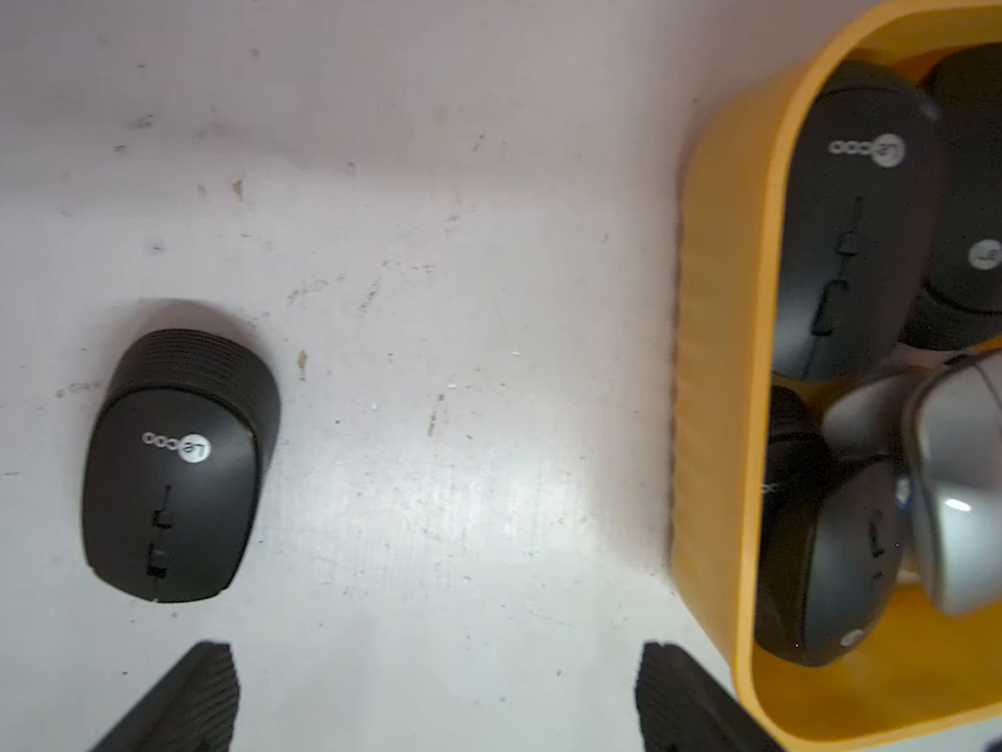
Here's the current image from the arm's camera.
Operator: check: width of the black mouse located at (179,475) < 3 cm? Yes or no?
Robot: no
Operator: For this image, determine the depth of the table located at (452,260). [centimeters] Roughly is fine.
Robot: roughly 21 cm
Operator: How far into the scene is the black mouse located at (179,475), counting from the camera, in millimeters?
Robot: roughly 184 mm
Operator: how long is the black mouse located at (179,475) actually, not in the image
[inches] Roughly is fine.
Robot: roughly 4 in
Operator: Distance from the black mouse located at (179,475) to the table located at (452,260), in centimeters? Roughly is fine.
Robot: roughly 12 cm
